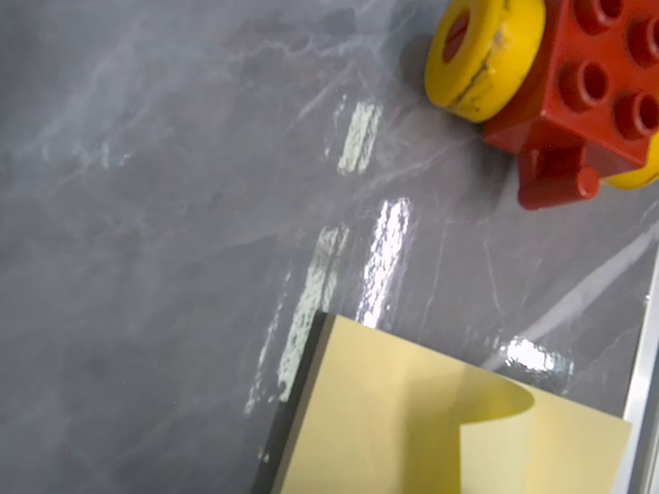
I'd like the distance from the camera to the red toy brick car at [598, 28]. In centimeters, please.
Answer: That's 9.7 centimeters.
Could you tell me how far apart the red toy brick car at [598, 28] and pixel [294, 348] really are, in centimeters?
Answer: Close to 9.1 centimeters.
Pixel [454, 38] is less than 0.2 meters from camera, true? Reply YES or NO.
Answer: YES
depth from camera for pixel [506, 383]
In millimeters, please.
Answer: Depth: 107 millimeters.
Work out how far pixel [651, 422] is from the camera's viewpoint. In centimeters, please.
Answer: Maybe 14.1 centimeters.
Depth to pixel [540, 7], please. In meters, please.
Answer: About 0.098 meters.
